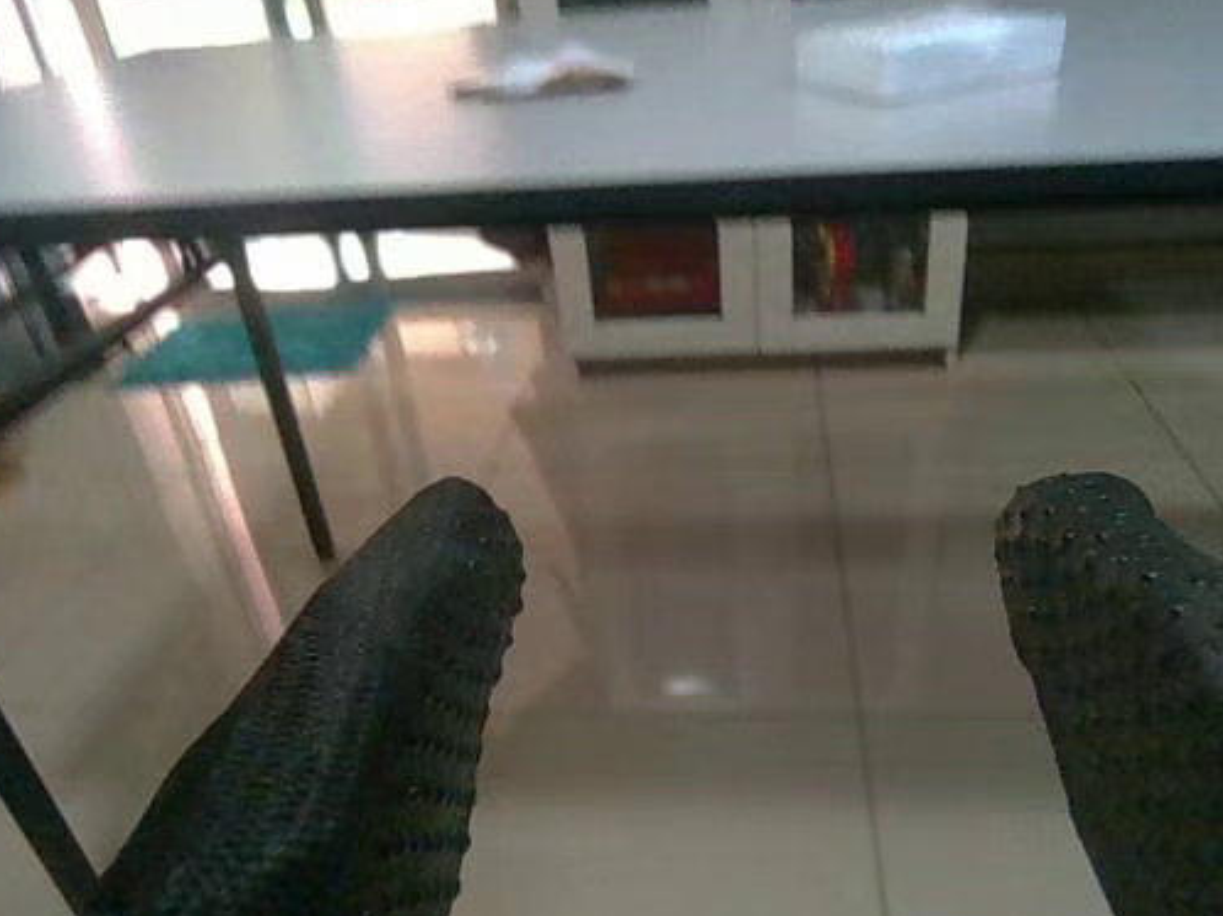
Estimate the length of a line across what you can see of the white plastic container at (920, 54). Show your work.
Real span ≈ 16.9 cm
Edge pixels: (798, 74), (1065, 32)
Span in pixels = √((1065 - 798)² + (74 - 32)²) = 270 px
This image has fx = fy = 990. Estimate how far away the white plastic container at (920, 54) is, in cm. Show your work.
Depth = focal length × real span / span in pixels = 990 × 16.9 / 270 = 62.0 cm
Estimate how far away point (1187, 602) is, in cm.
7.4
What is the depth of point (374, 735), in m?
0.066
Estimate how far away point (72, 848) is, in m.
0.860
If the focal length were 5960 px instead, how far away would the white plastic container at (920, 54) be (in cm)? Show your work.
Depth = focal length × real span / span in pixels = 5960 × 16.9 / 270 = 373.1 cm
